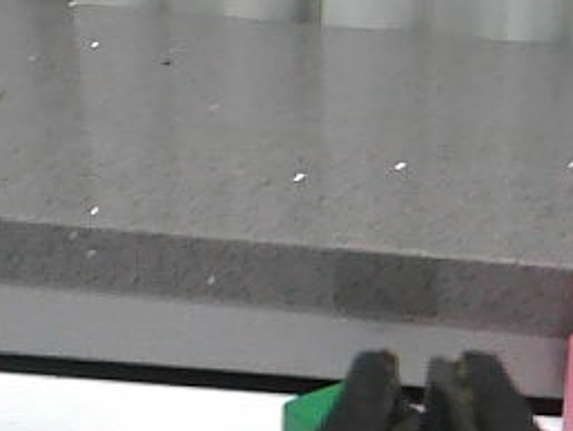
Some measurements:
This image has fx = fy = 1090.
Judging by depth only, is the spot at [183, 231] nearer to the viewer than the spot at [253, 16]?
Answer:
yes
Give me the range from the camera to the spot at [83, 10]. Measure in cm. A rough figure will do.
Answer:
123
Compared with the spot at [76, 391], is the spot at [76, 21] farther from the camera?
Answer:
yes
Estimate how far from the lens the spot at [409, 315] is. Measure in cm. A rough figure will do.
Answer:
61
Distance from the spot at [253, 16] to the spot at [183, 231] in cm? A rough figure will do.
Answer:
65
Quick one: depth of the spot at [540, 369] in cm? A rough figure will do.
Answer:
61
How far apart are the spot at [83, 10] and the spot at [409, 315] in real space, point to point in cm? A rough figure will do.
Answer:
73
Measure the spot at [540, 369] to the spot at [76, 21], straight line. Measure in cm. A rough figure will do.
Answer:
73
